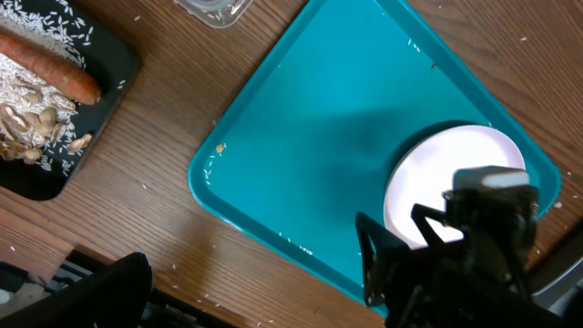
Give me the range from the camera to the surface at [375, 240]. Estimated at 23.3cm.
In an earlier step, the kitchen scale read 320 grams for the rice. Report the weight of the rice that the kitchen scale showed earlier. The scale showed 320 grams.
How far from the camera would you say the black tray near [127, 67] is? It's roughly 28.6cm from the lens.
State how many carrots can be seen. There is one carrot.
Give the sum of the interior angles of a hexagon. 720 degrees
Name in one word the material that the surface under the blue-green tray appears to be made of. Wood
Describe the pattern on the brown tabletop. It has streaky lines of lighter and darker brown grain.
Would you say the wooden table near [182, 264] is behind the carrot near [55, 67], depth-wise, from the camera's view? yes
